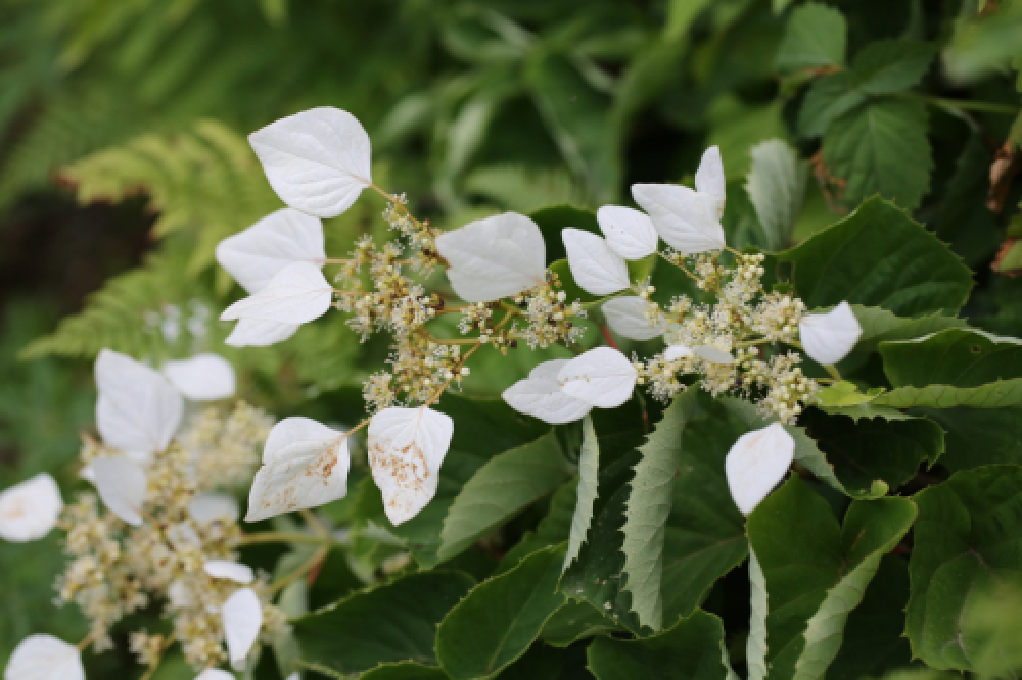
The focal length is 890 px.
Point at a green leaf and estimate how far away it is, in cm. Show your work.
Pixel: (653, 511)
Endpoints: (638, 619), (679, 395)
Size in the image = sqrt((679 - 638)^2 + (619 - 395)^2) = 228 px
Actual size ≈ 6.2 cm
Distance from the camera = focal length * actual size / size in the image = 890 * 6.2 / 228 = 24.2 cm
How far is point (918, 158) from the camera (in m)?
0.30
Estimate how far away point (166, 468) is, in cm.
30.8
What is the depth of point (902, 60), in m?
0.31
